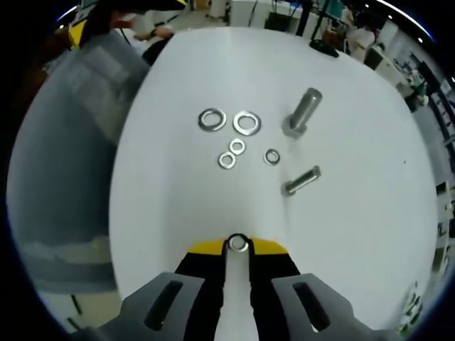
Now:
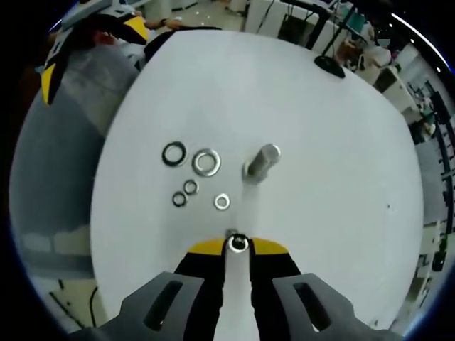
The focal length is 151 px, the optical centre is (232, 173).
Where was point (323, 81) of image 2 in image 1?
[321, 60]
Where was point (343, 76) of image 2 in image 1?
[336, 55]
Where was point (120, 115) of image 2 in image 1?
[140, 98]
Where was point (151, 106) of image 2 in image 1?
[175, 86]
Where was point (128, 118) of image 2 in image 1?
[150, 99]
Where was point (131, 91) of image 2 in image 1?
[148, 78]
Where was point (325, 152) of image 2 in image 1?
[341, 112]
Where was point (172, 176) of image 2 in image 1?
[214, 139]
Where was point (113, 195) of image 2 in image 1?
[141, 173]
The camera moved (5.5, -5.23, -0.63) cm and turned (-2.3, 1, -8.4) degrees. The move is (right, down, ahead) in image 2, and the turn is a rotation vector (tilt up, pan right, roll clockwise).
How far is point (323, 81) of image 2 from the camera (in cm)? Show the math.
Match in image 1: (321, 60)
Lens distortion: too large to triangulate
Depth ~ 25.8 cm
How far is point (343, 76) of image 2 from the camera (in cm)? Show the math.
Match in image 1: (336, 55)
Lens distortion: too large to triangulate
Depth ~ 26.8 cm
